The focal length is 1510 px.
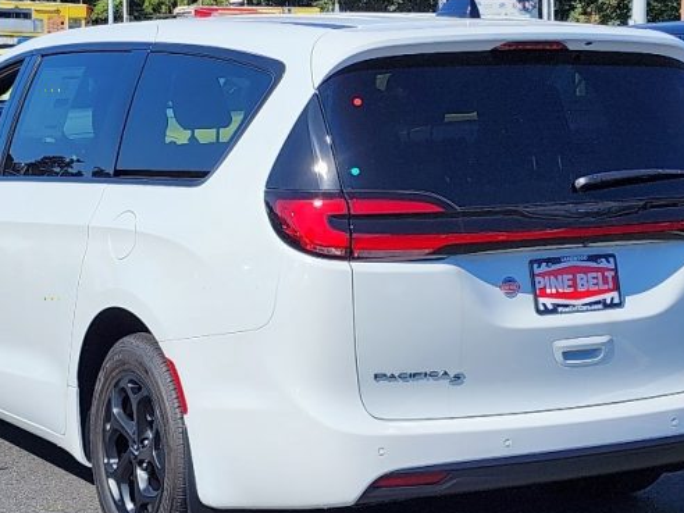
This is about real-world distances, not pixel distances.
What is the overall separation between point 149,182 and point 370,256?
3.54 feet

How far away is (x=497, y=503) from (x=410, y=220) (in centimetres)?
190

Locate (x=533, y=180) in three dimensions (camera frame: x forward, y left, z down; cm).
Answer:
(473, -60, -24)

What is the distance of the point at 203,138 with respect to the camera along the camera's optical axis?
5.09 metres

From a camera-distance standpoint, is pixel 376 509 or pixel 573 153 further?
pixel 376 509

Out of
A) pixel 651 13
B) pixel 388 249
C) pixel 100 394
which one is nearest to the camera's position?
pixel 388 249

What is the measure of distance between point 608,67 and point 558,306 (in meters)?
0.89

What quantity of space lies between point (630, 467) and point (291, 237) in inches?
52.5

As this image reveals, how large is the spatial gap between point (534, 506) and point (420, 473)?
63.2 inches

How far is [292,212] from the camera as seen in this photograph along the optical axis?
456cm

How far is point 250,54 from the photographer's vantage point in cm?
506

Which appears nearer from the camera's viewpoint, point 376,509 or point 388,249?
point 388,249

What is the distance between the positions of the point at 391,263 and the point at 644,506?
205 centimetres

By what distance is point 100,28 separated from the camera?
620 centimetres

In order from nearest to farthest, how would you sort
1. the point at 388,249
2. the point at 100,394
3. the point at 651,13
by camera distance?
the point at 388,249
the point at 100,394
the point at 651,13

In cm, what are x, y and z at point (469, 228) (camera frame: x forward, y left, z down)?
(457, -38, -8)

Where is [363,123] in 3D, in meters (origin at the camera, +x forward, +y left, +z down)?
(4.65, -0.07, -0.41)

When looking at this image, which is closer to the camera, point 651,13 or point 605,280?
point 605,280

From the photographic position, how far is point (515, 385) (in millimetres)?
4668

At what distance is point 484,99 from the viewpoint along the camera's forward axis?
4.79 m

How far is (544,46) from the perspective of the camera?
4930mm

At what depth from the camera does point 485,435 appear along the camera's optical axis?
4595 mm

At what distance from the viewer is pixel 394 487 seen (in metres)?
4.55
